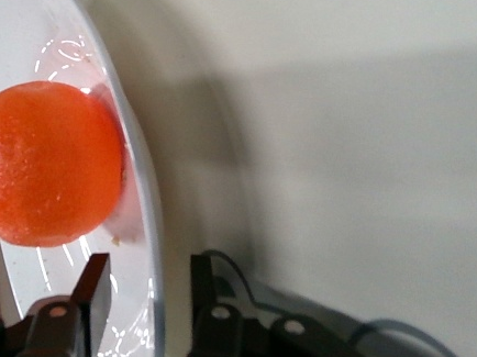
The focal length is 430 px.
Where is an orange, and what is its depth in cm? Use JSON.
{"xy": [45, 146], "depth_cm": 16.4}
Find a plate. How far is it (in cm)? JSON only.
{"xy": [42, 36], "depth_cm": 22.0}
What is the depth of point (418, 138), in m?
0.088
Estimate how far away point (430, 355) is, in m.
0.091
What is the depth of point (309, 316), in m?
0.118
